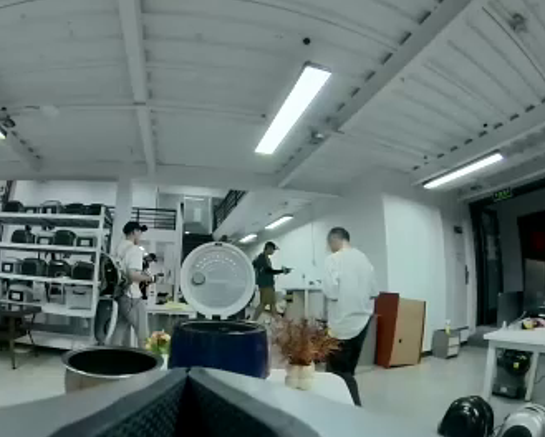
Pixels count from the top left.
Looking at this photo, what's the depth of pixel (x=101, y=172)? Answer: 10.3 ft.
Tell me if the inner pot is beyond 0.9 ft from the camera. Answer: Yes.
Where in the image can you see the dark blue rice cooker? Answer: (x=217, y=346)
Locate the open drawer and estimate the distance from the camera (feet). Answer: Open drawer not visible.
